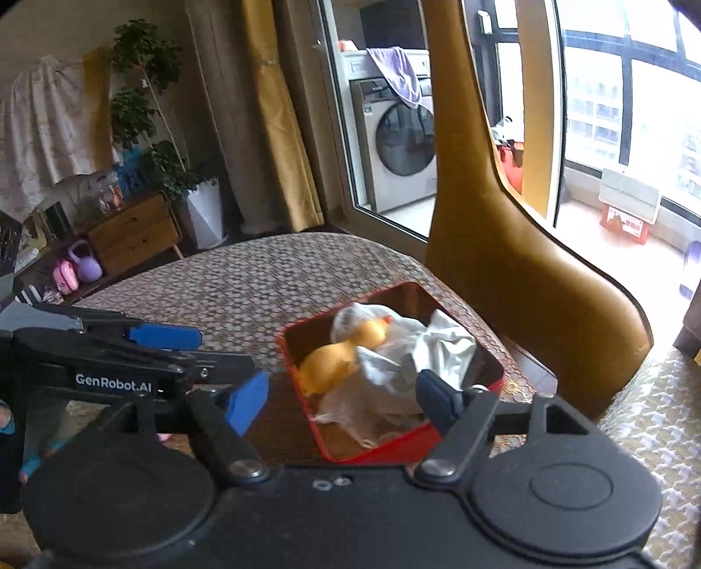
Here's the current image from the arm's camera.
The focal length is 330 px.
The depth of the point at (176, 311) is 554 millimetres.
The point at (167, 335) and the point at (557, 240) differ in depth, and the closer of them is the point at (167, 335).
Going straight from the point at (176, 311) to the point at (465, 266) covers 649 millimetres.
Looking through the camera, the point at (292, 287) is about 549 millimetres away.
